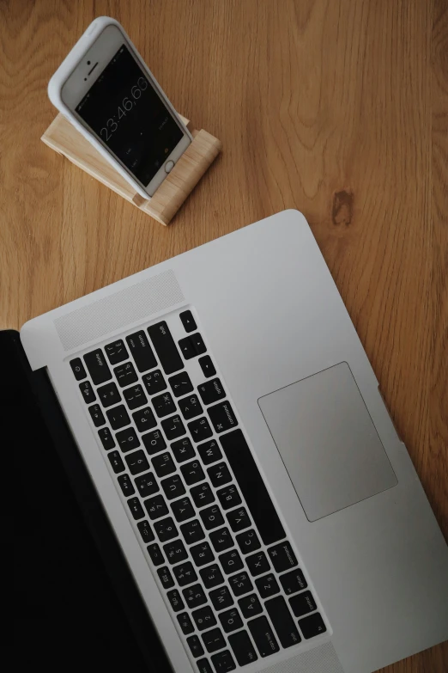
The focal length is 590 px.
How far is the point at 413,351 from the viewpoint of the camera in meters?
0.67

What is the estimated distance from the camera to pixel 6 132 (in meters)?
0.72

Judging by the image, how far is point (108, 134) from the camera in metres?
0.59

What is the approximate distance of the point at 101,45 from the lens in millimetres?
545

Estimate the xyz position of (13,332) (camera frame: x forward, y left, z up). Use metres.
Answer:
(0.66, 0.24, 0.00)

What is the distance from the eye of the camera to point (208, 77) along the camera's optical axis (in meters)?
0.70

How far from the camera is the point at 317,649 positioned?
633 mm

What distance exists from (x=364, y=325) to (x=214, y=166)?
26 centimetres

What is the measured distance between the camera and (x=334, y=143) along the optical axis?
685 millimetres

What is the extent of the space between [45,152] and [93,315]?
22cm

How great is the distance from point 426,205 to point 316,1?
10.8 inches

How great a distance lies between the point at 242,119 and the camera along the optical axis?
2.28 feet

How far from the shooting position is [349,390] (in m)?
0.65

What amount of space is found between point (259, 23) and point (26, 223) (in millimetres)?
369

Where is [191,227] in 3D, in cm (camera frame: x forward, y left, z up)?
(70, 4, 13)

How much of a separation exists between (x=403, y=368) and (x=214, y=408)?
0.22 meters

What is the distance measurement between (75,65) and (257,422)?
398 mm

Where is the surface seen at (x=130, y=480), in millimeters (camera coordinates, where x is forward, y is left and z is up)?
(657, 106, -162)
